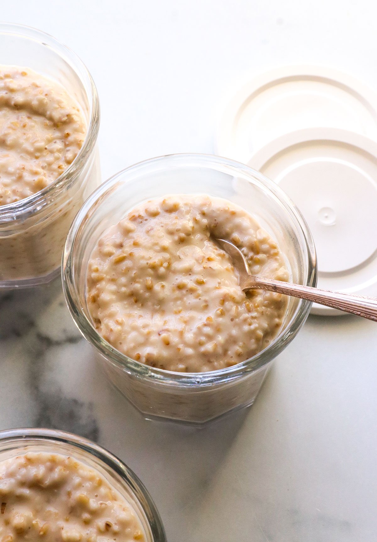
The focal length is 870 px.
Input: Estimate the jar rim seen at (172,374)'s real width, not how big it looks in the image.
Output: about 3 inches
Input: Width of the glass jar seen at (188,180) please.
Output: about 4 inches
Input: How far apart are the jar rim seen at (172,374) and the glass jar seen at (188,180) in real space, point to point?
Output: about 3 inches
